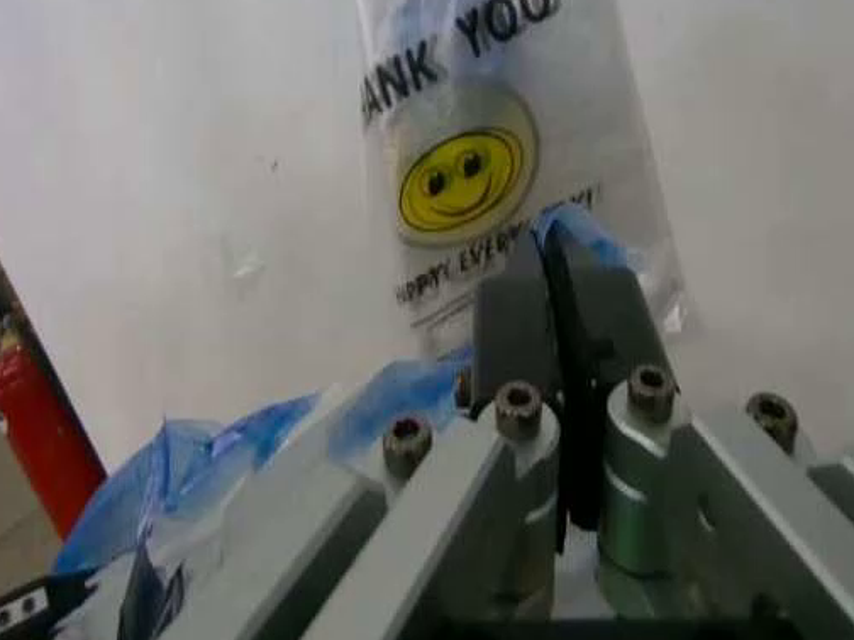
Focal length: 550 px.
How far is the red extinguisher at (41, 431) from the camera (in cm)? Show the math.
Real size ≈ 10.7 cm
Edge pixels: (12, 447), (73, 414)
Size in the image = √((73 - 12)² + (447 - 414)²) = 69 px
Distance from the camera = focal length × real size / size in the image = 550 × 10.7 / 69 = 85.3 cm
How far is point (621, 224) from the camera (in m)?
0.493
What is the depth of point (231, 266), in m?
0.668
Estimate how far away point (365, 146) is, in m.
0.562
